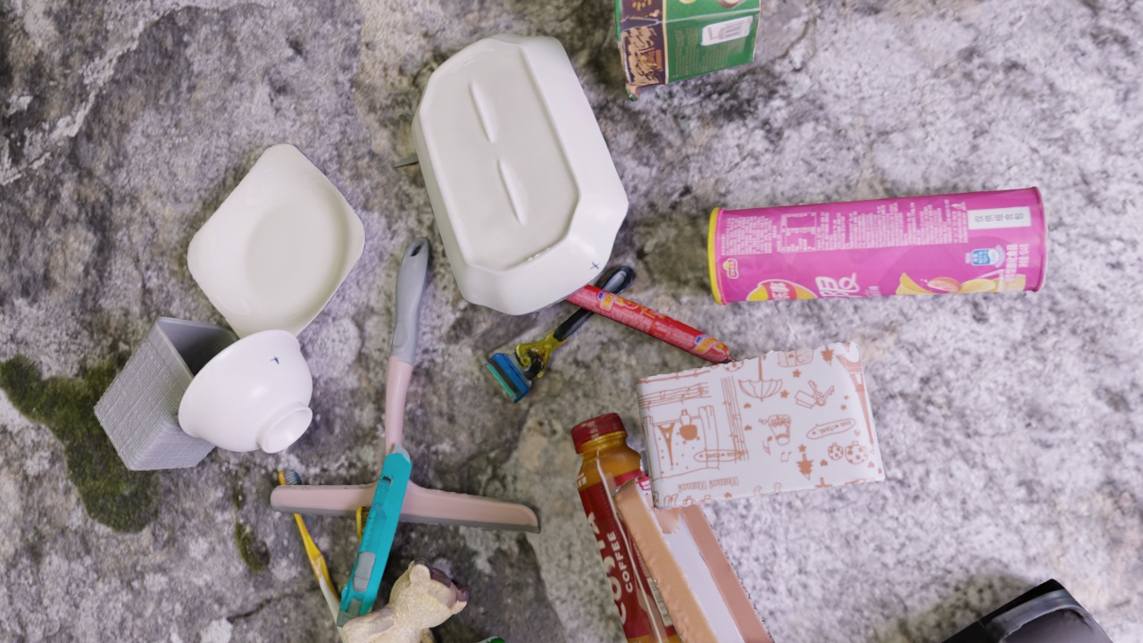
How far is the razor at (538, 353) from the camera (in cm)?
66.1
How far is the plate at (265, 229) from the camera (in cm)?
76.2
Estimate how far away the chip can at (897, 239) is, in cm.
56.7
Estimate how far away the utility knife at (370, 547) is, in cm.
66.0
